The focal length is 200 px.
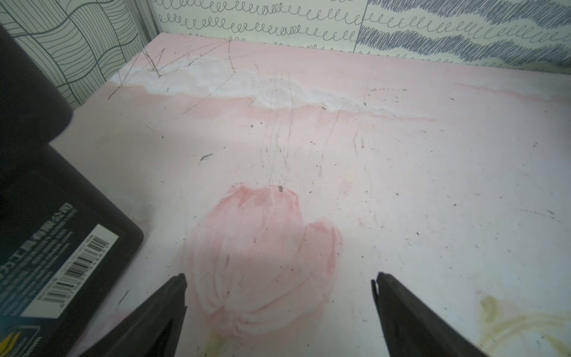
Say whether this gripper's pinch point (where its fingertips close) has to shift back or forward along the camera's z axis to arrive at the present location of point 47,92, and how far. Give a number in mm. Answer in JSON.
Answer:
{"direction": "back", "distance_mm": 25}

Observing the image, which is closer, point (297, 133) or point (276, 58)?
point (297, 133)

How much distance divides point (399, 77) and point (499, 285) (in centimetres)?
27.2

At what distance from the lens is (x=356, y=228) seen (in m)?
0.17

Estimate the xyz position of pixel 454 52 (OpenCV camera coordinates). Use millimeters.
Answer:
(317, -208, 366)

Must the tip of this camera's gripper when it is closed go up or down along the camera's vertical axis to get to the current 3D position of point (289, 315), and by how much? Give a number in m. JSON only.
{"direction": "down", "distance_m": 0.037}

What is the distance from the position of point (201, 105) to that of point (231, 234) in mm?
167

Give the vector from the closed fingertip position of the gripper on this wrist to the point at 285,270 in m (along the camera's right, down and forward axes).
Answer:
(0.003, 0.016, 0.052)

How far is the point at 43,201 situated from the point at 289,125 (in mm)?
199

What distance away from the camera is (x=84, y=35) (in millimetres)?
281

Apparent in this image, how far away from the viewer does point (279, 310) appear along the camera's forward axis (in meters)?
0.13

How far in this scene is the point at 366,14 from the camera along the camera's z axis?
342 millimetres

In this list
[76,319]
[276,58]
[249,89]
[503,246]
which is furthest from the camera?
[276,58]

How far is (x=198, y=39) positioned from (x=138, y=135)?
8.95 inches

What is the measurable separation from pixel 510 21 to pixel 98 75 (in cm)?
65.7

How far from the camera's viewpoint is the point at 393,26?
350mm

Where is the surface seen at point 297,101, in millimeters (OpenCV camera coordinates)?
(21, -88, 265)

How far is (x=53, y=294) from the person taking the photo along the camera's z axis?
9.6 centimetres

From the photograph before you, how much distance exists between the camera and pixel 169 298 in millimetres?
81

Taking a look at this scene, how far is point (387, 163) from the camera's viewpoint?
0.21 meters

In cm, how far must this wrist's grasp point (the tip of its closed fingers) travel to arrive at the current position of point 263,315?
5.3

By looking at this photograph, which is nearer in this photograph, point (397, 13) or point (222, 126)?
point (222, 126)

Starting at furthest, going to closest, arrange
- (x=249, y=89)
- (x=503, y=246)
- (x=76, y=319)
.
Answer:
(x=249, y=89) → (x=503, y=246) → (x=76, y=319)

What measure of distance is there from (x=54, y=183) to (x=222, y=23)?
395 mm

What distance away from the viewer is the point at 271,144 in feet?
0.72

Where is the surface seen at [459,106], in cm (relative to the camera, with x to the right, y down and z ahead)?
(24.1, -8.5, 27.1)

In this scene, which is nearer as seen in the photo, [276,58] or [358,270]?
[358,270]
